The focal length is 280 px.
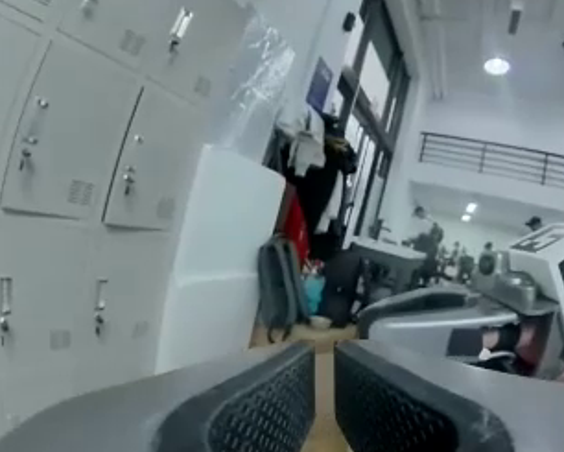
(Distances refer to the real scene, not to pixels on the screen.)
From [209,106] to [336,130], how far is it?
50.17 inches

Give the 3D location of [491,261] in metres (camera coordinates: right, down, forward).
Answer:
(0.171, 0.032, 0.192)

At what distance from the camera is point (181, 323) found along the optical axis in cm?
108.4

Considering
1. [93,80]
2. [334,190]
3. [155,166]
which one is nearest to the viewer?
[93,80]

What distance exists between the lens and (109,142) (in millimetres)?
747

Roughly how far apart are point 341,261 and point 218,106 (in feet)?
3.314

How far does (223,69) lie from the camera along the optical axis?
97.9 cm

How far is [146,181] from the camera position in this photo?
880mm

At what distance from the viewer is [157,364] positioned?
1.072 m

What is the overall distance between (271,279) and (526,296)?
124.0 centimetres

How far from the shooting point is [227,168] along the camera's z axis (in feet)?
3.597

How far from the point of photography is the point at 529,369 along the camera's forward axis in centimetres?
13.1

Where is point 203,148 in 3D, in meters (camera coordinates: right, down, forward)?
(-0.299, -0.288, 1.022)

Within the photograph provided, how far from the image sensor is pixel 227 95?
1.060 m

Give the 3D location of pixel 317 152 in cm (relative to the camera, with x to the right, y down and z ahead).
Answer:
(24.3, -51.0, 186.3)

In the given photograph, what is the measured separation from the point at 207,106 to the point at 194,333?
917 mm

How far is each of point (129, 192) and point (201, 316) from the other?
598mm

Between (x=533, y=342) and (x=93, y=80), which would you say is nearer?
(x=533, y=342)

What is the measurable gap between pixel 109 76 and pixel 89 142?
197 millimetres

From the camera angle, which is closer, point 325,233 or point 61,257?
point 61,257

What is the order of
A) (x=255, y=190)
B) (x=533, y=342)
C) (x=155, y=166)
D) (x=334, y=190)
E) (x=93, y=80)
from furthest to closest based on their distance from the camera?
(x=334, y=190) → (x=255, y=190) → (x=155, y=166) → (x=93, y=80) → (x=533, y=342)

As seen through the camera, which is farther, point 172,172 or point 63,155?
point 172,172

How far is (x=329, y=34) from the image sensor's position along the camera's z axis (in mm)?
2162
